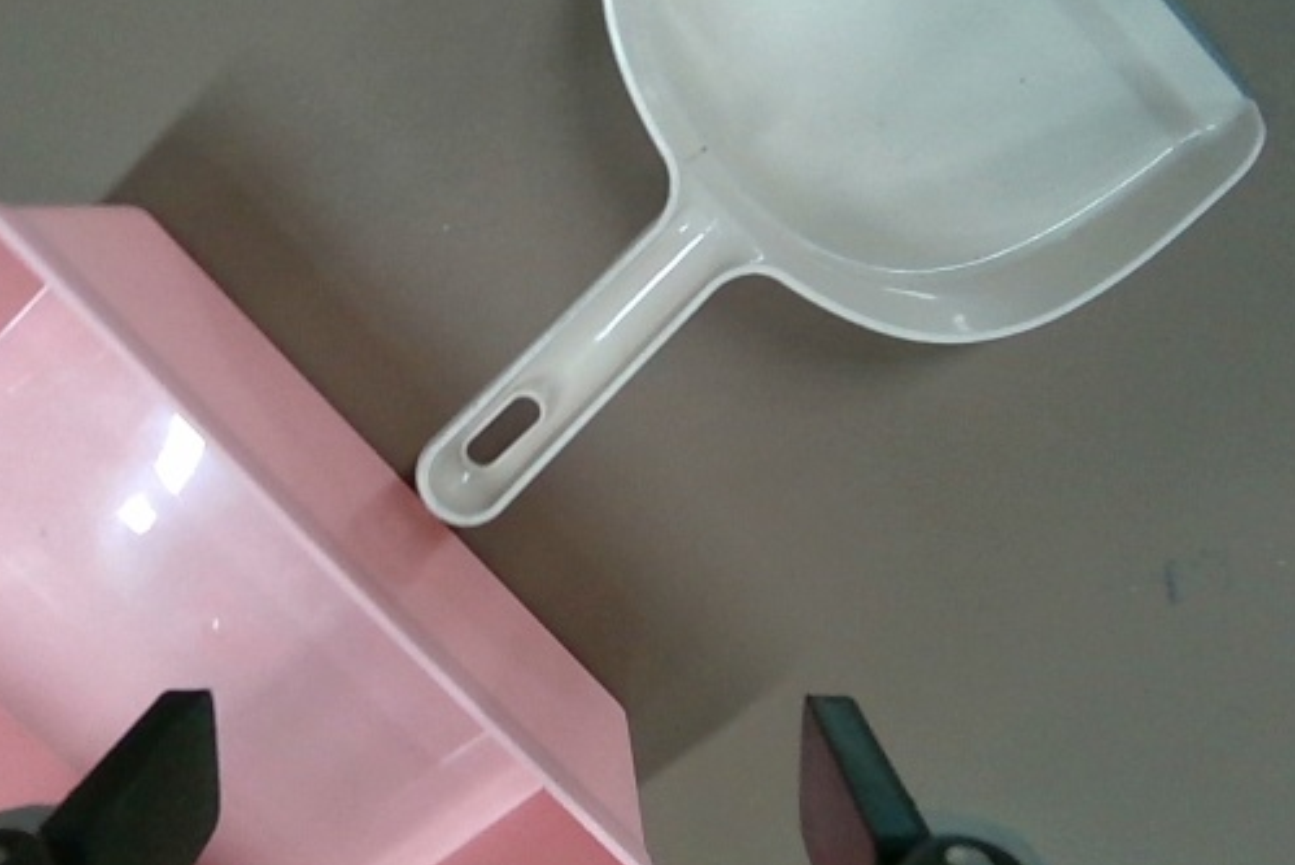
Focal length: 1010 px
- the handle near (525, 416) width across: 2.8cm
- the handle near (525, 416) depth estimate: 33.7cm
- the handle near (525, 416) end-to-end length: 13.4cm
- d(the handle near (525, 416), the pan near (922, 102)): 18.3cm
